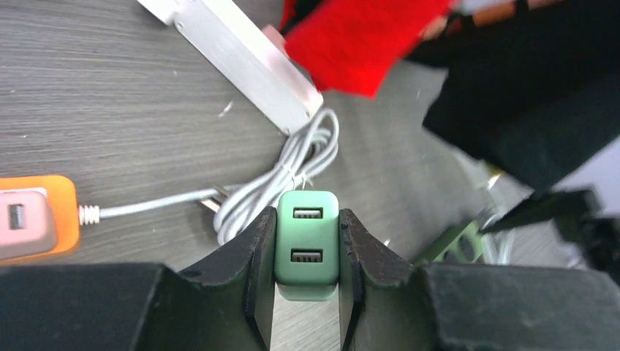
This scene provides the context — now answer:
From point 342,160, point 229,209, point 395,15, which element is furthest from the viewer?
point 342,160

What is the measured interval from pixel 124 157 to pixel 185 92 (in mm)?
83

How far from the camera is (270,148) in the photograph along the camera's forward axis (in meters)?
0.33

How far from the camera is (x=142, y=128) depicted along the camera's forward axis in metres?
0.26

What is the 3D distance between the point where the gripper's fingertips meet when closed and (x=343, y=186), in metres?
0.23

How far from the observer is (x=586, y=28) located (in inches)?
8.70

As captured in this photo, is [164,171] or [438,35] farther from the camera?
[438,35]

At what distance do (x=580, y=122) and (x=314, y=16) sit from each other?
18.7 cm

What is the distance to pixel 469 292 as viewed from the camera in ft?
0.11

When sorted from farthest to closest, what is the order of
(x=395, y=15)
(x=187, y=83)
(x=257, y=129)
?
1. (x=257, y=129)
2. (x=187, y=83)
3. (x=395, y=15)

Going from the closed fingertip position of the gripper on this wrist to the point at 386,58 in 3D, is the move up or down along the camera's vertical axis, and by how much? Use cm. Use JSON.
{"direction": "up", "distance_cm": 10.1}

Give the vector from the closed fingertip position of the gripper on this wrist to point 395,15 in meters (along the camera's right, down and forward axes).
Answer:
(0.054, -0.116, 0.040)

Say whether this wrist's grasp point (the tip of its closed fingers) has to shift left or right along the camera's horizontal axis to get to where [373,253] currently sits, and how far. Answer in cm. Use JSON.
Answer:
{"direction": "right", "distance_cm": 2.0}

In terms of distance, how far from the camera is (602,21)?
8.45 inches

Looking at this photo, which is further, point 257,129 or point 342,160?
point 342,160

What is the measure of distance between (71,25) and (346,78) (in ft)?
0.75

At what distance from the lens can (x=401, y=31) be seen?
0.652 feet

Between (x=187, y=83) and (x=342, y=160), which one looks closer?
(x=187, y=83)

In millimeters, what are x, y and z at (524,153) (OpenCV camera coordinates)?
(148, -16, 215)

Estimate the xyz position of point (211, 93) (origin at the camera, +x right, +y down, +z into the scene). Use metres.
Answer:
(-0.096, -0.082, 0.309)

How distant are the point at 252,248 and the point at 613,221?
0.34 meters

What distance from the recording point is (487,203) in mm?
547

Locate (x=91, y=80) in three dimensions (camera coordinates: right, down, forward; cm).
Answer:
(-17.6, -7.8, 25.2)

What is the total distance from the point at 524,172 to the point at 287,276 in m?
0.19

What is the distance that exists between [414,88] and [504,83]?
0.27 m

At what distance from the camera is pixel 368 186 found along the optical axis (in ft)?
1.29

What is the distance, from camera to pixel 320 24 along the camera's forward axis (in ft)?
0.69
